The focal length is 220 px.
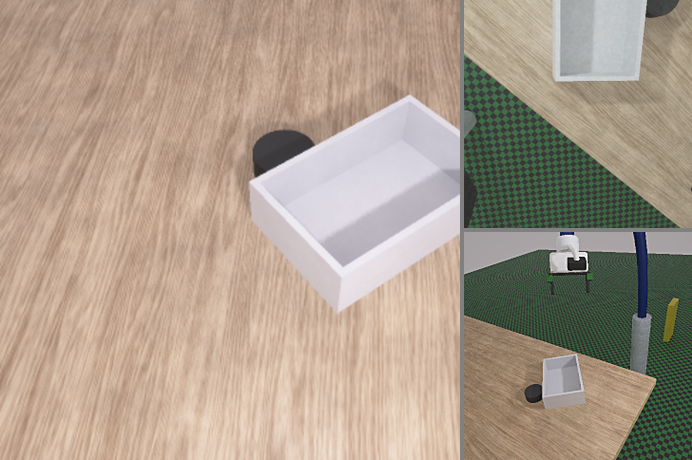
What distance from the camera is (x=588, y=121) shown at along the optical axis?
1.326 ft

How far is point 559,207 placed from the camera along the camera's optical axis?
118.8 cm

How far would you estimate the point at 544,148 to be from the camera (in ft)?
3.518

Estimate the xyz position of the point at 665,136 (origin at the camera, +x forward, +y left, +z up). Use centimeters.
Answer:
(44.2, -16.7, -4.4)

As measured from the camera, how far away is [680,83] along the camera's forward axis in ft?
1.360

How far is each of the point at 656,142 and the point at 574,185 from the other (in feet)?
2.640

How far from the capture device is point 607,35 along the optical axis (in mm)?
362

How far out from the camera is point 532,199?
114.3 centimetres

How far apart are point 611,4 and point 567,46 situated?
9.4 centimetres

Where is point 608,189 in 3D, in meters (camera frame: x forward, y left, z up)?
(1.207, -0.158, -0.400)

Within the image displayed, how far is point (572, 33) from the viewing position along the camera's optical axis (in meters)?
0.351

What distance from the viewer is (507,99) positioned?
97.1 centimetres

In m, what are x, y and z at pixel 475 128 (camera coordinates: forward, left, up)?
(0.982, 0.473, -0.068)

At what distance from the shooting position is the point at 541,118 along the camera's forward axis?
40.41 inches
